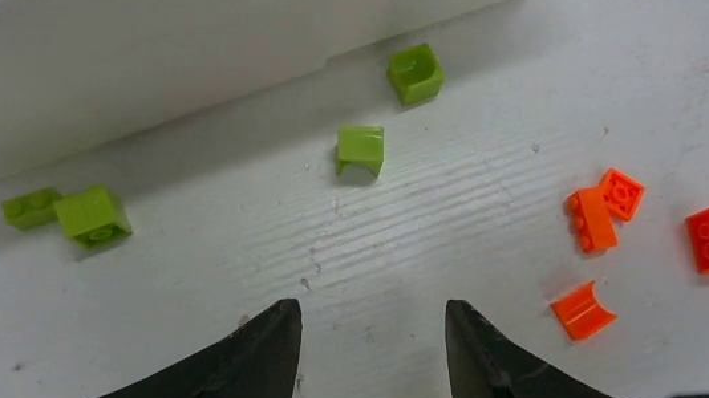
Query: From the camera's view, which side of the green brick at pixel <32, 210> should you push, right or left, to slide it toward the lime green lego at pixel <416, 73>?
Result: left
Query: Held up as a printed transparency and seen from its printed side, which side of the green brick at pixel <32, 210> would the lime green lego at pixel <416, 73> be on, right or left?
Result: right
